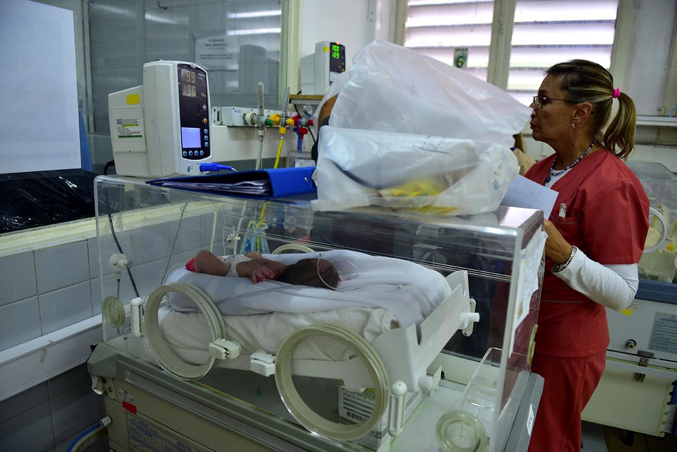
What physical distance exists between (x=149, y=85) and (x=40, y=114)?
1.30 feet

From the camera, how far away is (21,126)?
1.39 metres

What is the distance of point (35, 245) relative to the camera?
1355mm

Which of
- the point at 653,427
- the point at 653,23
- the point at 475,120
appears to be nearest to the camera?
the point at 475,120

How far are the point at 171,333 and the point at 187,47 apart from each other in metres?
1.75

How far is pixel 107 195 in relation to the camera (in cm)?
122

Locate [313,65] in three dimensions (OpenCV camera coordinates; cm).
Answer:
(-15, -92, 255)

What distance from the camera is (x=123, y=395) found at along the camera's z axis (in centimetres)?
118

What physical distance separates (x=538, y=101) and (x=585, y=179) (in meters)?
0.30

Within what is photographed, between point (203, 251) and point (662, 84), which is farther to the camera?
point (662, 84)

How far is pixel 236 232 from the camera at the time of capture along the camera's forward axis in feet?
4.17

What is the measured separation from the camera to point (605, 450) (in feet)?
7.29

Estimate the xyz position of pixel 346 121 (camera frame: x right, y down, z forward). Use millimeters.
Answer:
(16, -203, 865)

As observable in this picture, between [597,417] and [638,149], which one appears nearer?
[597,417]

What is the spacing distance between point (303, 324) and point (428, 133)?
1.43 feet

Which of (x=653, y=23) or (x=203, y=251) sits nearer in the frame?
(x=203, y=251)

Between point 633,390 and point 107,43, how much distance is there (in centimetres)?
276

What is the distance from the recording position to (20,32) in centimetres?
136

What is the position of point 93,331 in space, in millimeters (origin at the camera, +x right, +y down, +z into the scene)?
(-822, 354, 1487)

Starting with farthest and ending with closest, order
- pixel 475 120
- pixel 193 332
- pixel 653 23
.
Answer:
pixel 653 23 → pixel 193 332 → pixel 475 120

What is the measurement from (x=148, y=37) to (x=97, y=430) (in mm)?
1667

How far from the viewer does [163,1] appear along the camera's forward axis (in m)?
2.11

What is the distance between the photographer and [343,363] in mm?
812
